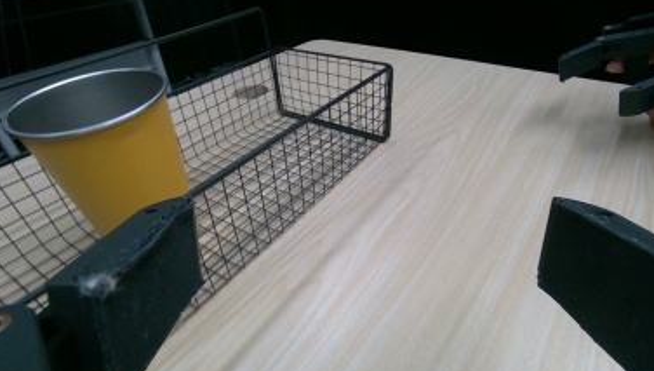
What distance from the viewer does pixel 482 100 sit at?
17.64 inches

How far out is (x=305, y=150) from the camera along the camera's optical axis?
381 mm

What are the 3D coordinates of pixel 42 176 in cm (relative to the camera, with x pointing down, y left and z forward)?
(-0.9, 28.3, 38.0)

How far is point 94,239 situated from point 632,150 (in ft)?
1.543

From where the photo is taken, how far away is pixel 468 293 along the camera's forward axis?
229 mm

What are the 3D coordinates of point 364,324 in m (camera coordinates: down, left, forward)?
(0.081, -0.022, 0.218)

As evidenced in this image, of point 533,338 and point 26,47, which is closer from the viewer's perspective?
point 533,338

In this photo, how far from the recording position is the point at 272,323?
0.733ft

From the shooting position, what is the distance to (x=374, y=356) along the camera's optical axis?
0.662 feet

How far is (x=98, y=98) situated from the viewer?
0.831ft

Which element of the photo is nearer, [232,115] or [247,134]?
[247,134]

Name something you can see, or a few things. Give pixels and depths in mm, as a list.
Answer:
- cup (105, 148): 197 mm

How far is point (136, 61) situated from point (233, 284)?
2.007 m

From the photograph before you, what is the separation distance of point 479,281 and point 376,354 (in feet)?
0.272

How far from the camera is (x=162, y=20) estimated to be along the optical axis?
7.339 ft

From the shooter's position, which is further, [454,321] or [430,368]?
[454,321]

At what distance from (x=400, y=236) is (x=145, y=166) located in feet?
0.571

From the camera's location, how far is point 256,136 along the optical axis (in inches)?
16.17
